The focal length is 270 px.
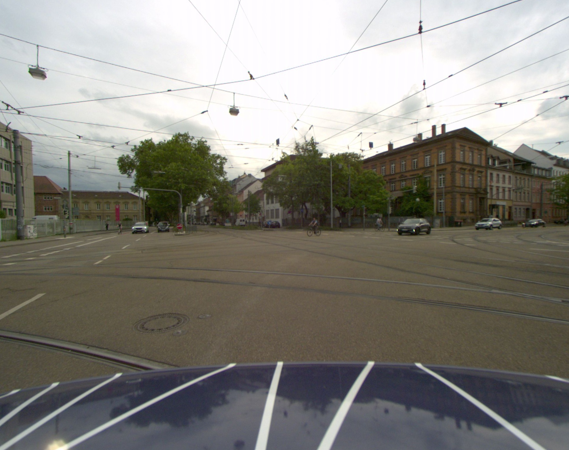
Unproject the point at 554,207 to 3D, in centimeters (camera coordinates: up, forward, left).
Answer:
(453, 7006, -6910)

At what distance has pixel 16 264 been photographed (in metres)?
10.5

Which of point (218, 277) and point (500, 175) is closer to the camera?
point (218, 277)

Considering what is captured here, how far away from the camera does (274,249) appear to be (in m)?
15.0

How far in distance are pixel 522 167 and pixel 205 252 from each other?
74.0 metres

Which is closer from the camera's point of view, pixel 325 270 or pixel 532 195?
pixel 325 270

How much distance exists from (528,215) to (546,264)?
6787 centimetres

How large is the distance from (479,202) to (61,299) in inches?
2324

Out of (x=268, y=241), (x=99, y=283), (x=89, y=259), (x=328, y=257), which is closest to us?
(x=99, y=283)

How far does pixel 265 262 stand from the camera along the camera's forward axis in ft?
33.8

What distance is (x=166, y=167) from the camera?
43265mm

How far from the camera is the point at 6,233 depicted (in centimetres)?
2289

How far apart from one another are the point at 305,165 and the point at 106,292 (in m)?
35.0

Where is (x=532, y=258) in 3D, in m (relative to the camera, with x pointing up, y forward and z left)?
(-1.23, 9.80, -8.91)

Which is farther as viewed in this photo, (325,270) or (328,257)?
(328,257)

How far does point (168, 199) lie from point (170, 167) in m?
8.77

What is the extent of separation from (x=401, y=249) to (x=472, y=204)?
150ft

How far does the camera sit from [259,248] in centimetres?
1505

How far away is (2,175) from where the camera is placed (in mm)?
52108

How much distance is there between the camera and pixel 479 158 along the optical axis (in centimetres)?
4916

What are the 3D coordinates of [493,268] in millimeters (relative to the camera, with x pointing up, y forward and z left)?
(-1305, 8165, -6279)

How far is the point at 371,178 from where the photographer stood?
137 feet

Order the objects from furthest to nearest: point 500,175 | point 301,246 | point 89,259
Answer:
point 500,175 → point 301,246 → point 89,259
